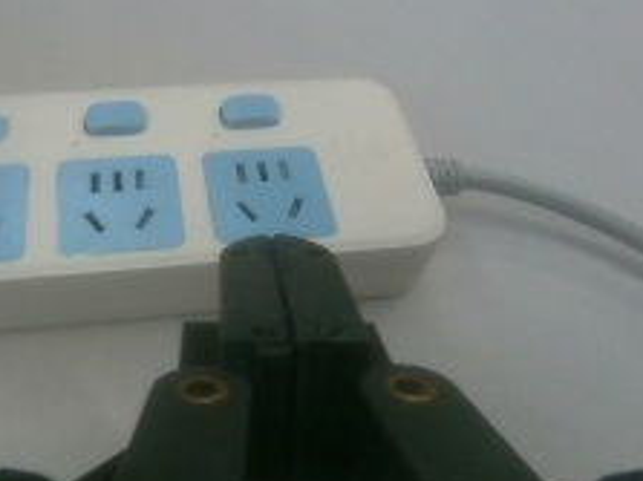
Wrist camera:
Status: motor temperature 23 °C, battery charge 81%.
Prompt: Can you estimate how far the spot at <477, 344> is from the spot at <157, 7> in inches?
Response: 7.6

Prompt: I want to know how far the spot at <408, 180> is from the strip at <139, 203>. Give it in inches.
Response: 3.1

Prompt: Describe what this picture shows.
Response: A white power strip with light blue socket panels and buttons lies on a pale surface, with a grey cable leaving its right end and a dark gripper in front of it.

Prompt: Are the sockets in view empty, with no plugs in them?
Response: Yes, they are empty.

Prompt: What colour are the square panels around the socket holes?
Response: The square panels are light blue.

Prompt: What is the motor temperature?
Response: The motor temperature is 23 °C.

